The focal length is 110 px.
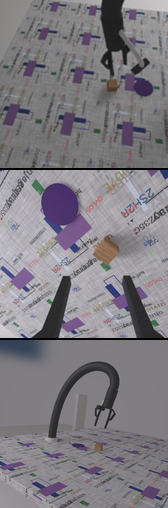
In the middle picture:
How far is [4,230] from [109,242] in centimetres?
28.8

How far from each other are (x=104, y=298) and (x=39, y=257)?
22.5 centimetres

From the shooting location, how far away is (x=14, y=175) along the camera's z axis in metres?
0.251

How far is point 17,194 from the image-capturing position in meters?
0.266

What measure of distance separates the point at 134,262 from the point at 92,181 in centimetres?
20.4

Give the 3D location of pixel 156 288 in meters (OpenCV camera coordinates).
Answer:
(0.193, 0.091, 0.265)

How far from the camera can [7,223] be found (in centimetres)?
30.2

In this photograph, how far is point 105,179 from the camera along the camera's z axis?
0.208m

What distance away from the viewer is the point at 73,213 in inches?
9.65

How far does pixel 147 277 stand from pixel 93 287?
150 millimetres

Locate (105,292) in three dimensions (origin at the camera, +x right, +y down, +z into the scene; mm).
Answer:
(66, 113, 309)

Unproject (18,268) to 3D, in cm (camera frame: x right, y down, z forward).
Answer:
(-20.3, 4.6, 35.6)

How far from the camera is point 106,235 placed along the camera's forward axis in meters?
0.247

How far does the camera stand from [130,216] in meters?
0.220

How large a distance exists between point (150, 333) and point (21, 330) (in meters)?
0.596

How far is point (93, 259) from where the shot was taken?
28.0cm

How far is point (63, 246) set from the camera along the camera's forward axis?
0.287 metres
